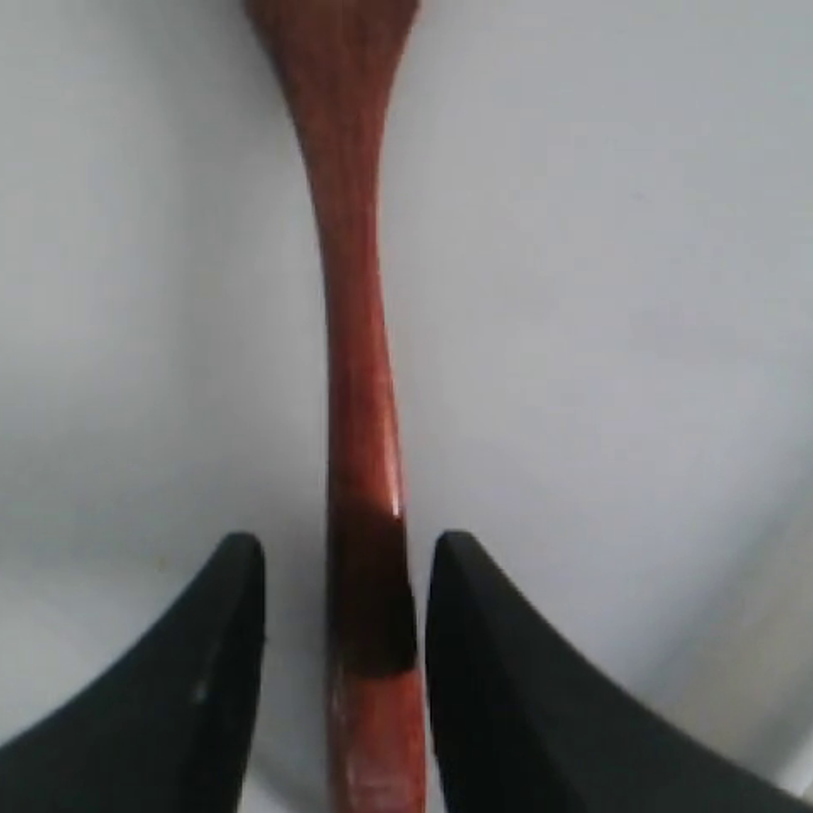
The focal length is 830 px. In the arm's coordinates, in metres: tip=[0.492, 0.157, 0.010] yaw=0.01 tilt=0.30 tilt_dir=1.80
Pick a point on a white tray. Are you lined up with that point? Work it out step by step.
White tray: at (641, 195)
Going straight down, the gripper lands at: (350, 593)
Gap right in the picture ≈ 0.042 m
Gap up in the picture ≈ 0.060 m
Picture right, in the arm's axes = (cos(yaw), sin(yaw)) = (cos(0.01), sin(0.01)) = (1.000, 0.010)
Picture up, in the arm's axes = (-sin(yaw), cos(yaw)) = (-0.010, 1.000)
Move = gap right · picture right + gap up · picture up = 0.042 · (1.000, 0.010) + 0.060 · (-0.010, 1.000) = (0.041, 0.060) m
Goal = tip + move = (0.492, 0.157) + (0.041, 0.060) = (0.533, 0.217) m
Length of the move = √(0.041² + 0.060²) = 0.073 m
Lined up (within 0.02 m)? 0.073 ≥ 0.02, so no
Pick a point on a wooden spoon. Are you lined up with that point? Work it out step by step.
Wooden spoon: at (336, 49)
Going straight down, the gripper lands at: (350, 593)
Gap right in the picture ≈ -0.004 m
Gap up in the picture ≈ 0.077 m
Picture right, in the arm's axes = (cos(yaw), sin(yaw)) = (cos(0.01), sin(0.01)) = (1.000, 0.010)
Picture up, in the arm's axes = (-sin(yaw), cos(yaw)) = (-0.010, 1.000)
Move = gap right · picture right + gap up · picture up = -0.004 · (1.000, 0.010) + 0.077 · (-0.010, 1.000) = (-0.005, 0.077) m
Goal = tip + move = (0.492, 0.157) + (-0.005, 0.077) = (0.487, 0.234) m
Length of the move = √((-0.005)² + 0.077²) = 0.077 m
Lined up (within 0.02 m)? 0.077 ≥ 0.02, so no
